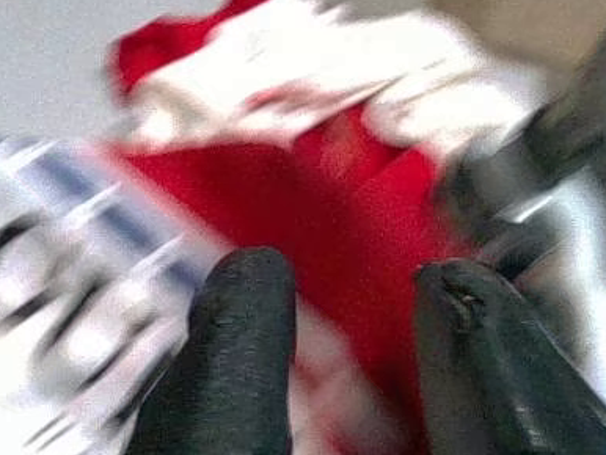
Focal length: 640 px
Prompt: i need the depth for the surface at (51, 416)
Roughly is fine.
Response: 7 inches

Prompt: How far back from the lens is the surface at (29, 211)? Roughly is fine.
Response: 8 inches

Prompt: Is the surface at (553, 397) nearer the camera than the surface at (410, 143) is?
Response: yes

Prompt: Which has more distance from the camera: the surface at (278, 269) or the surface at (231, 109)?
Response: the surface at (231, 109)

